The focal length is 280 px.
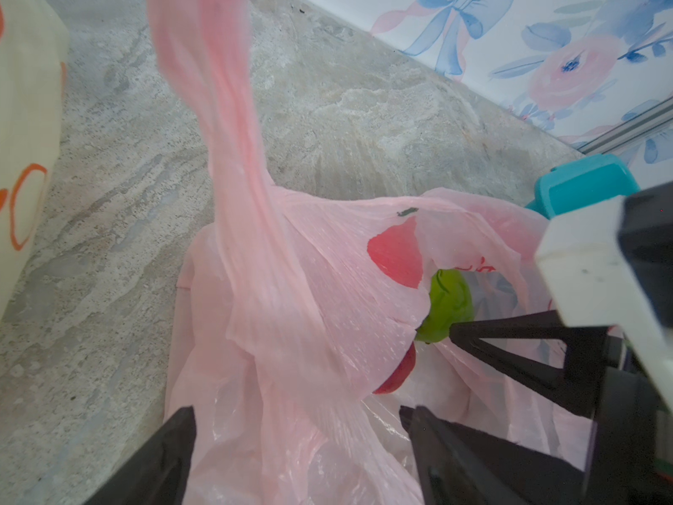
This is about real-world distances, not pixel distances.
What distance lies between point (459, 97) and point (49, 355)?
1.873 feet

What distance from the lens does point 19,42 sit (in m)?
0.097

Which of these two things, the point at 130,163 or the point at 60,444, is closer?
the point at 60,444

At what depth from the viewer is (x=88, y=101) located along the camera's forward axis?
0.194 m

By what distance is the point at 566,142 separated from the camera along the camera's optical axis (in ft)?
2.294

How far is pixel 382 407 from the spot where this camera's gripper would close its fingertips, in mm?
167

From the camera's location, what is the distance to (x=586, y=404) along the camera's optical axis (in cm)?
17.0

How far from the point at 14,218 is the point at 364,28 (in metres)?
0.483

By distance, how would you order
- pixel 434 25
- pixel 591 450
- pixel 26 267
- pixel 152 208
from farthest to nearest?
1. pixel 434 25
2. pixel 152 208
3. pixel 26 267
4. pixel 591 450

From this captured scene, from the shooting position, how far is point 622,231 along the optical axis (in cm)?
8.8

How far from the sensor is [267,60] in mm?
298

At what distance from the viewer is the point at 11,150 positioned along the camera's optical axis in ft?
0.296

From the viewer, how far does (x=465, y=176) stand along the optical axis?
0.419m

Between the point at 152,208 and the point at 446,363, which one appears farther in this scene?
the point at 446,363

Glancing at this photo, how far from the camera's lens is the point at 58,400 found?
0.139 metres

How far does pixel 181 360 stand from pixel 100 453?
0.059 m

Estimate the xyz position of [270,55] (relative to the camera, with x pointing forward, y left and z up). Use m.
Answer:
(0.302, 0.073, 0.200)

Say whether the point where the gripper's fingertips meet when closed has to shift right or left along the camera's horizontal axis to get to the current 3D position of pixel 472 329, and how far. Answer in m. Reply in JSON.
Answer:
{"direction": "right", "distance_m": 0.099}

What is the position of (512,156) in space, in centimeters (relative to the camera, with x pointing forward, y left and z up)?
(51.0, -28.9, 14.9)

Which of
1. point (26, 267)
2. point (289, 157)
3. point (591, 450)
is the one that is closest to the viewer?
point (591, 450)

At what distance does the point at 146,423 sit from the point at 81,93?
0.225 meters

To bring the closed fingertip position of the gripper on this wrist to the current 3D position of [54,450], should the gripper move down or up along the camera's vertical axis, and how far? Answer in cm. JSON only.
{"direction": "down", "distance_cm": 4.7}

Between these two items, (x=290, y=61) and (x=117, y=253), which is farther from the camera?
(x=290, y=61)

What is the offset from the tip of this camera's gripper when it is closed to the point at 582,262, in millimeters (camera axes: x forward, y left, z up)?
(0, -84, 49)

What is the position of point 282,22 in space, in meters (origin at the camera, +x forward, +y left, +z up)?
(0.329, 0.065, 0.251)

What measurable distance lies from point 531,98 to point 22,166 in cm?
72.9
